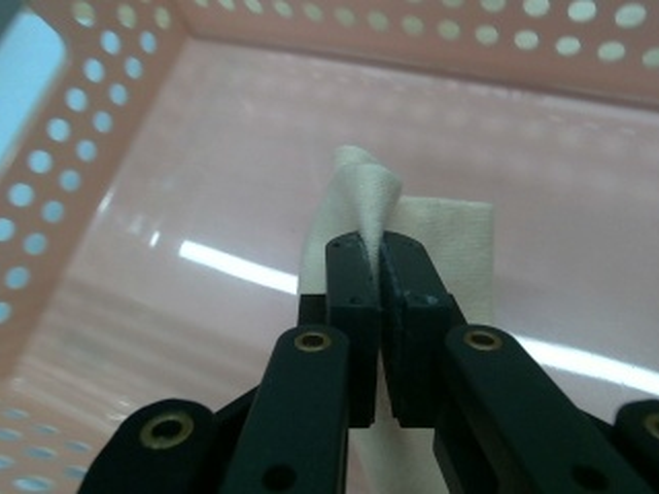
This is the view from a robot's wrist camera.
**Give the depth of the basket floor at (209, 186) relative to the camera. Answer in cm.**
I'd estimate 20.2 cm.

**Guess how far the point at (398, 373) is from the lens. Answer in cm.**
I'd say 8.0 cm.

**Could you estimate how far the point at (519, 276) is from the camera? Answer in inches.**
6.4 in or so.

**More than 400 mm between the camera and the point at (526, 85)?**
No

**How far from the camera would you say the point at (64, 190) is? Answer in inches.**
7.5 in from the camera.

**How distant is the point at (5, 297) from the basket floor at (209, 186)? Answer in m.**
Roughly 0.091 m.

